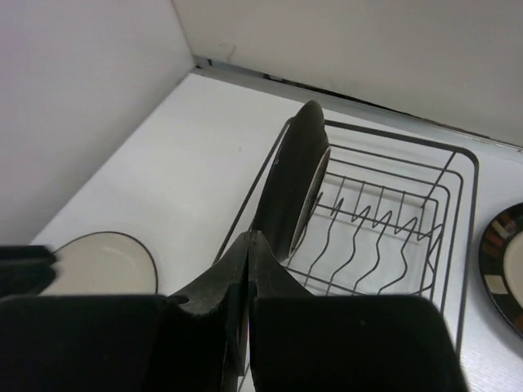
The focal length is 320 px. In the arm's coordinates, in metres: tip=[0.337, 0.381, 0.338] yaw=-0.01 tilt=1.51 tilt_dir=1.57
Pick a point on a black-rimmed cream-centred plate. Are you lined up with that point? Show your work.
Black-rimmed cream-centred plate: at (100, 263)
Spot straight below the gripper: (293, 361)
Offset right in the image ≈ -0.285 m
Offset up in the image ≈ 0.142 m
Image right, in the arm's axes = (cos(yaw), sin(yaw)) = (cos(-0.01), sin(-0.01)) = (1.000, -0.010)
Image up, in the arm's axes = (-sin(yaw), cos(yaw)) = (0.010, 1.000)
Move = offset right × image right + offset up × image up = -0.285 × (1.000, -0.010) + 0.142 × (0.010, 1.000) = (-0.284, 0.145) m
Target = tip + move = (0.337, 0.381) + (-0.284, 0.145) = (0.053, 0.526) m
Length of the move = √((-0.284)² + 0.145²) = 0.319 m
Lined up (within 0.02 m)? 0.319 ≥ 0.02, so no
